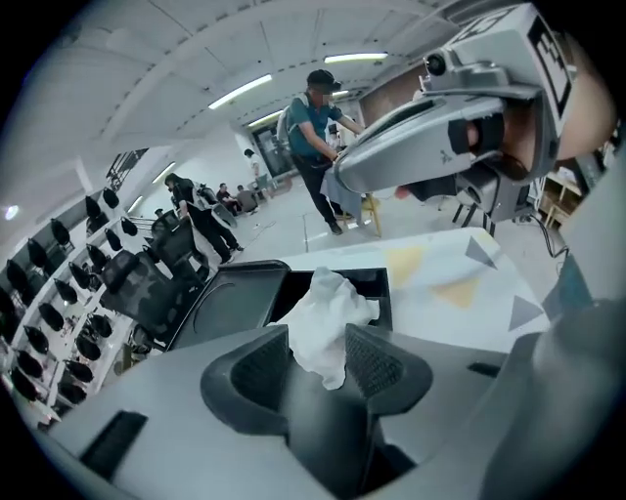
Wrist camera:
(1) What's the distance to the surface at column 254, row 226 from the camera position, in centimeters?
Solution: 302.1 centimeters
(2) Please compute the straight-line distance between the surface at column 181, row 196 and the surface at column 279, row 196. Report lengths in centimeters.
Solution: 302.8 centimeters
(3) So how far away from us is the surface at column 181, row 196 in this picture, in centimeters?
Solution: 139.5 centimeters
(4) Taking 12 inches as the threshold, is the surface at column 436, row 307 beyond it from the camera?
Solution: no
